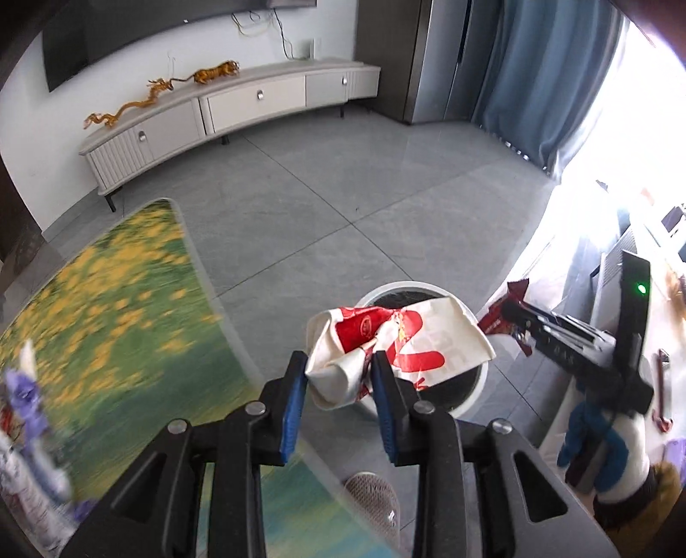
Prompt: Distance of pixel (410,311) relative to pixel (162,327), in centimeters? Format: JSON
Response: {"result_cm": 18.6}

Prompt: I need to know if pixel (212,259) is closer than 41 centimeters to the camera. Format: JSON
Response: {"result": false}

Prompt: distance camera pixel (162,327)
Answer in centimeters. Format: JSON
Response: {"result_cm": 17.4}

